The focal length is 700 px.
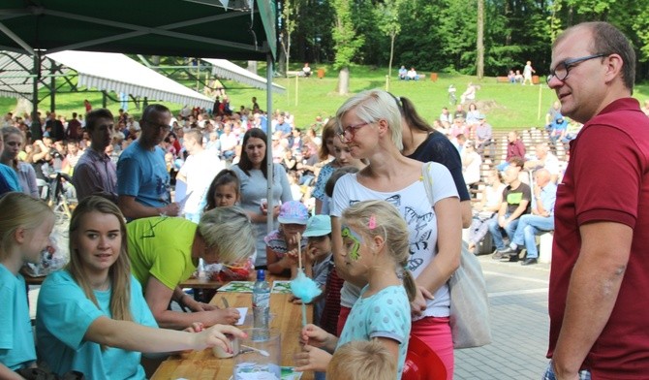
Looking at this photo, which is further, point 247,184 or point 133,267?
point 247,184

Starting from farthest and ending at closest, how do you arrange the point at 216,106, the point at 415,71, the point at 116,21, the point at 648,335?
the point at 415,71 → the point at 216,106 → the point at 116,21 → the point at 648,335

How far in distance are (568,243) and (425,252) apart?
0.87 m

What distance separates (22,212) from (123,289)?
0.52 meters

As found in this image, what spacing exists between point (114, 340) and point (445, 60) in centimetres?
5961

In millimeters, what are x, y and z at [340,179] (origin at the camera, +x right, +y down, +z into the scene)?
(69, -44, 3027)

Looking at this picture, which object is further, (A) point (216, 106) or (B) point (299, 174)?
(A) point (216, 106)

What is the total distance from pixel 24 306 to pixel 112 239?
1.43ft

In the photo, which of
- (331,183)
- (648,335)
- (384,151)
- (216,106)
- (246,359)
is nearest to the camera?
(648,335)

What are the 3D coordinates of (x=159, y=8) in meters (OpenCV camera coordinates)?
(-1.18, -1.29, 5.00)

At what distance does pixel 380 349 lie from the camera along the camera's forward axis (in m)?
2.08

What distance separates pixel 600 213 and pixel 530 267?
917cm

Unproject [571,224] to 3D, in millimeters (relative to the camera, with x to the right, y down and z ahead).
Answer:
(718, 100, 2037)

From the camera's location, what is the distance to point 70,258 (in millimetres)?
2963

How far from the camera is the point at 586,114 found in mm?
2111

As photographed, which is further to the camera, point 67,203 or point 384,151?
point 67,203

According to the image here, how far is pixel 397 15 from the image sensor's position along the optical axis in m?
57.8

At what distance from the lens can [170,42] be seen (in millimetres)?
6098

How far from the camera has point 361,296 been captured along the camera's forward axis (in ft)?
8.39

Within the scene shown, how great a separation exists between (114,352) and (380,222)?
1.28 meters

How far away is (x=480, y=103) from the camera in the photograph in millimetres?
37031

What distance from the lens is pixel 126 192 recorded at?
17.6ft

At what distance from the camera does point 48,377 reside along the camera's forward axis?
100 inches
